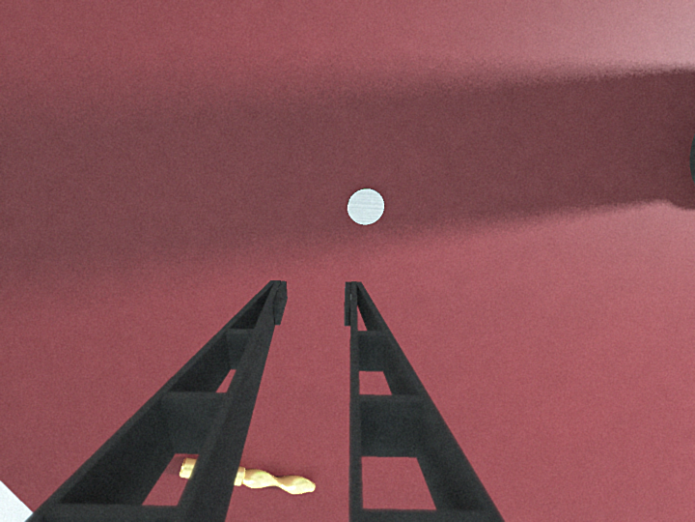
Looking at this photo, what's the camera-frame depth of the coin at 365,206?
22.7 cm

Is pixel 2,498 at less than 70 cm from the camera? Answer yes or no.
no

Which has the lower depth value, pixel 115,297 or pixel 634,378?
pixel 115,297

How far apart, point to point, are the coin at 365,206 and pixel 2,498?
171.2 cm

